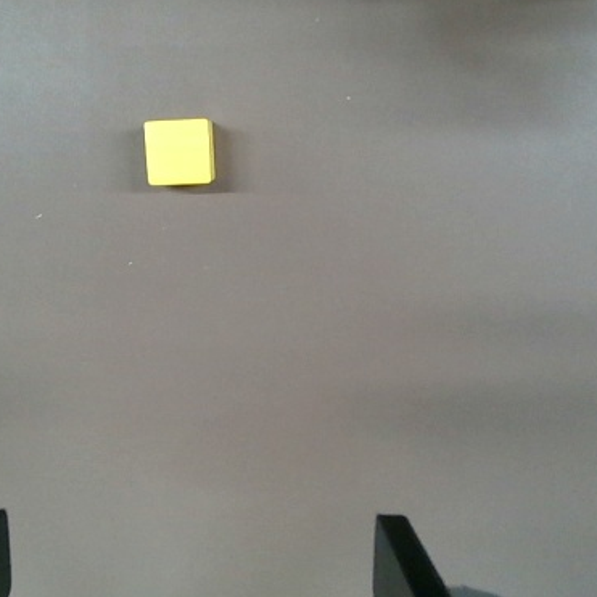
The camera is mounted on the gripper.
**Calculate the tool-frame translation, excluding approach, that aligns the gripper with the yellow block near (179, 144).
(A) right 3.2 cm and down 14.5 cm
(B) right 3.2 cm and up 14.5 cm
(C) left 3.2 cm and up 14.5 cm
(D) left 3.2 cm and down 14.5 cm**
C

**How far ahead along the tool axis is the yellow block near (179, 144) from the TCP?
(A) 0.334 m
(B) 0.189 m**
A

